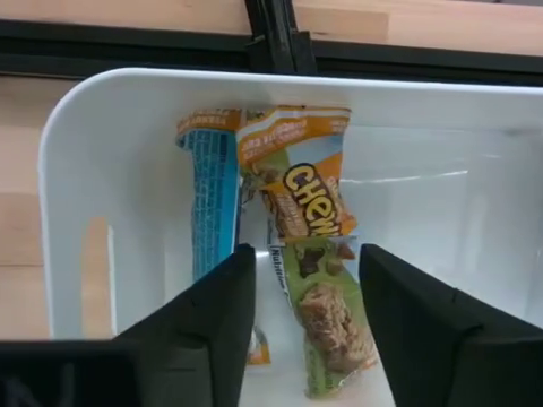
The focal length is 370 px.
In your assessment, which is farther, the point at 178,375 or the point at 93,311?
the point at 93,311

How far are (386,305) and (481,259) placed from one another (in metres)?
0.112

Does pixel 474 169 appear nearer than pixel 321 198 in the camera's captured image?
No

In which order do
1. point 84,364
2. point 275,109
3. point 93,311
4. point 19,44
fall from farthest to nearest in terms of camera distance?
point 93,311
point 19,44
point 275,109
point 84,364

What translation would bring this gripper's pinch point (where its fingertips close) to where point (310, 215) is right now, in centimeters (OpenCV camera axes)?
(0.1, -1.3, 2.3)

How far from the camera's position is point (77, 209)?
10.3 centimetres

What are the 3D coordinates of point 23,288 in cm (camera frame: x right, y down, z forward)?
(-12.3, 4.2, 18.4)

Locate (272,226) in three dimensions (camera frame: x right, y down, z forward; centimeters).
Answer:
(0.0, 0.9, 13.8)

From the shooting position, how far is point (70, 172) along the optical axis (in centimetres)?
9.8

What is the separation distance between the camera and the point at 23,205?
17.7 cm

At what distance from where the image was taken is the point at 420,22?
0.538 feet

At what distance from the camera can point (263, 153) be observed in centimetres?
12.5

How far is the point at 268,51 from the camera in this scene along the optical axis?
13.5 cm

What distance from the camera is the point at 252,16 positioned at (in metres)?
0.135

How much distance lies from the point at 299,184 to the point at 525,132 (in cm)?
11.4

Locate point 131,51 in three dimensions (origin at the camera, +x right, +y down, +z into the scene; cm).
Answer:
(-5.9, -6.4, 15.5)

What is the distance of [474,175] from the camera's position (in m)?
0.168

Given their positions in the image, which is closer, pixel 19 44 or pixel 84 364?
pixel 84 364

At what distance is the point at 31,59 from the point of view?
15.6 centimetres

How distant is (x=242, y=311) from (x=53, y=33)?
0.146 m

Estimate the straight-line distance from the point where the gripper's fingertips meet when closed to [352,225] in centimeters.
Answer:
3.3

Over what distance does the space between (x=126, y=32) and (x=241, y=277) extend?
4.94 inches

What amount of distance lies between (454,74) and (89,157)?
146mm

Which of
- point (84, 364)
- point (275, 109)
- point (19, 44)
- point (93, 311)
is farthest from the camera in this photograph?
point (93, 311)

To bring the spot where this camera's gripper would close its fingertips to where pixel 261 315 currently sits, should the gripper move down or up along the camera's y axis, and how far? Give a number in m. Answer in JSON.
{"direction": "down", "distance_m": 0.037}

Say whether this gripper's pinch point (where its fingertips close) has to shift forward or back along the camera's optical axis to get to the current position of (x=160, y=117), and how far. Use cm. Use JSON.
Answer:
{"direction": "forward", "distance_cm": 2.0}

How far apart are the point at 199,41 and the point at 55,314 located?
0.376 feet
